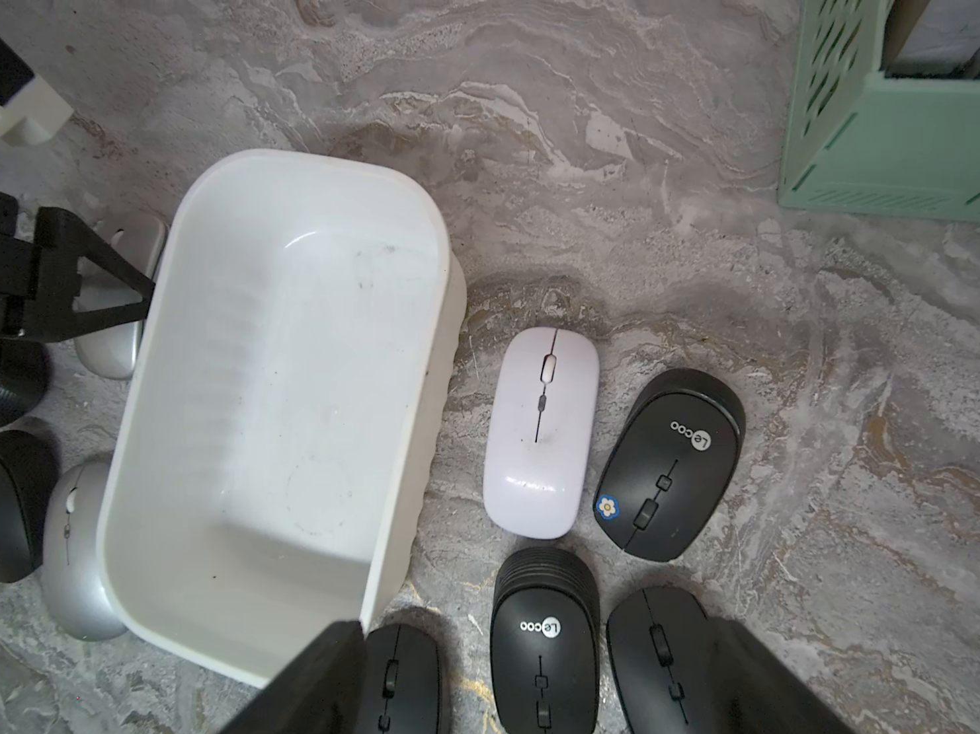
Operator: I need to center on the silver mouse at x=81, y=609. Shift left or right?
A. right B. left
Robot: B.
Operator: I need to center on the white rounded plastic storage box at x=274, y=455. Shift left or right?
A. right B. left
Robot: B.
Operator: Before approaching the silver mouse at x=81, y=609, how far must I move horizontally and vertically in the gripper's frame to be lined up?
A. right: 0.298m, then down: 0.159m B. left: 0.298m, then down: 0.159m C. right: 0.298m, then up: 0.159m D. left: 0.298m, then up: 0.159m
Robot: B.
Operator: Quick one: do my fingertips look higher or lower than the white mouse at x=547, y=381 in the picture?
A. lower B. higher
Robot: A.
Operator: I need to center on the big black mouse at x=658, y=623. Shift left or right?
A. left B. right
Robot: B.
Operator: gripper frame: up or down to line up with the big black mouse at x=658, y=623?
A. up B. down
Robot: B.
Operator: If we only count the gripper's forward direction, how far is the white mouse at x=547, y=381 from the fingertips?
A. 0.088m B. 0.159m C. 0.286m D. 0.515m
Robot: B.
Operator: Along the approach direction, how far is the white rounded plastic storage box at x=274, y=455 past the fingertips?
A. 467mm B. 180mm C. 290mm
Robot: B.
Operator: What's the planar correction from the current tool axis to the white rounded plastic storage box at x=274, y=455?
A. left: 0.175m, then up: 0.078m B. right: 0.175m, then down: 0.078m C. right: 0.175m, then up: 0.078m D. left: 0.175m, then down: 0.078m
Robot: D.
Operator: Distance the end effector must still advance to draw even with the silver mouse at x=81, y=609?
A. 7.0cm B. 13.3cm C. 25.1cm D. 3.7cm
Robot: B.
